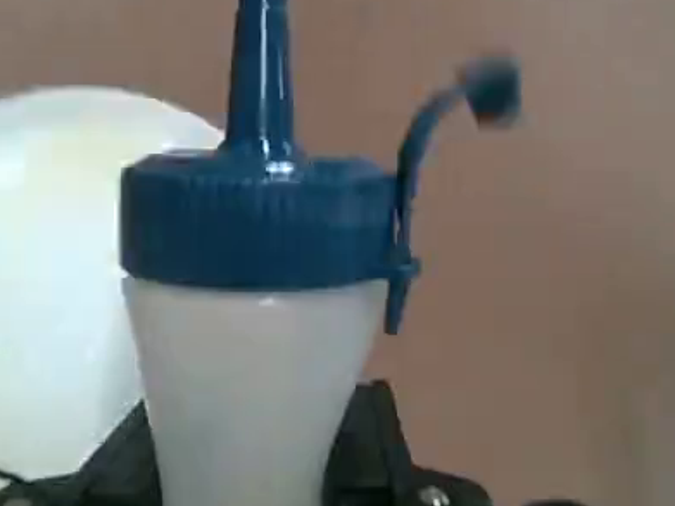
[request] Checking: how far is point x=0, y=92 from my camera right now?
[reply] approx. 28.2 centimeters
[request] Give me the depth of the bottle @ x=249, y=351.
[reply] approx. 10.6 centimeters
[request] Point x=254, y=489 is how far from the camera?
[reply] approx. 11.2 centimeters
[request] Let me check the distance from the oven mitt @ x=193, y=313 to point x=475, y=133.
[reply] This image doesn't seem to have an oven mitt in it.
